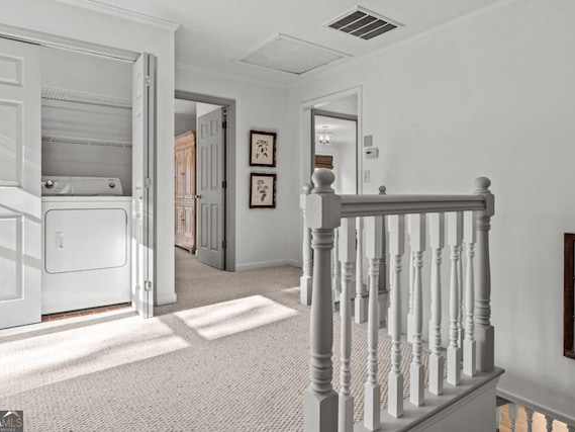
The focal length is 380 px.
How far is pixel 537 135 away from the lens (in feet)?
9.05

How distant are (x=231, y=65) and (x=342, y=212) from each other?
12.4ft

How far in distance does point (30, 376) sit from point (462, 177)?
3326 mm

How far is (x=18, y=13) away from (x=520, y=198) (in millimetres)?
3838

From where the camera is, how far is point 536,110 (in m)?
2.76

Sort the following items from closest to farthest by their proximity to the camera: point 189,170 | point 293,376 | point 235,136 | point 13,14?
point 293,376 < point 13,14 < point 235,136 < point 189,170

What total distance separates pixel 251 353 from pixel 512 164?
7.69 ft

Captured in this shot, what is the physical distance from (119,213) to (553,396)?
11.7ft

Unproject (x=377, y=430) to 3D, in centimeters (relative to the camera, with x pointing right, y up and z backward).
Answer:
(31, -75, -134)

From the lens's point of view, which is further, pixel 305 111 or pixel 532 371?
pixel 305 111

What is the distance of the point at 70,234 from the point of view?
311 centimetres

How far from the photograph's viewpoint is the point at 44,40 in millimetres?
2765

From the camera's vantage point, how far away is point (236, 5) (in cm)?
304

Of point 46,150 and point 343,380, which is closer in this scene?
point 343,380

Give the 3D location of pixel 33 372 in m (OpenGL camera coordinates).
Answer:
(-1.39, -0.86, -2.08)

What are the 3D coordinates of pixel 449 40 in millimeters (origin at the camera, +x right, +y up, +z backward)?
(1406, 1521, -3343)

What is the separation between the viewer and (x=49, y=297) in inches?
119

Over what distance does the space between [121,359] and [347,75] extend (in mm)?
3647

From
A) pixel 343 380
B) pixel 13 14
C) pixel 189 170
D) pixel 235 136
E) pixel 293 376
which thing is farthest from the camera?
pixel 189 170

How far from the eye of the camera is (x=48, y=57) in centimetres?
325

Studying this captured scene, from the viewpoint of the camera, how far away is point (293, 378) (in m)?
2.06

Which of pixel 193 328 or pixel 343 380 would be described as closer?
pixel 343 380

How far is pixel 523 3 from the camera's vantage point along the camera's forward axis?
2831 millimetres
